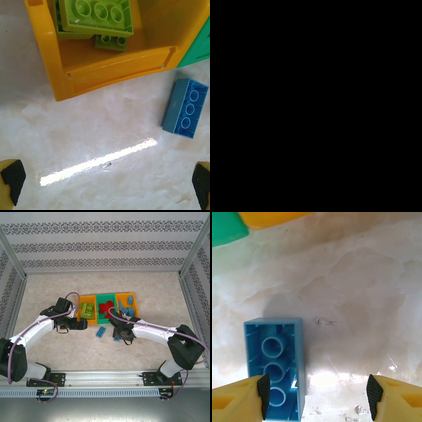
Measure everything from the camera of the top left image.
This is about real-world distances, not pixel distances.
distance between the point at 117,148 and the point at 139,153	3 cm
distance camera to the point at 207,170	8 cm
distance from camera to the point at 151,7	16 cm
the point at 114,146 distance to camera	19 cm
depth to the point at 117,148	19 cm
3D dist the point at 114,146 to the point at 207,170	12 cm
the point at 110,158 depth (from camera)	19 cm
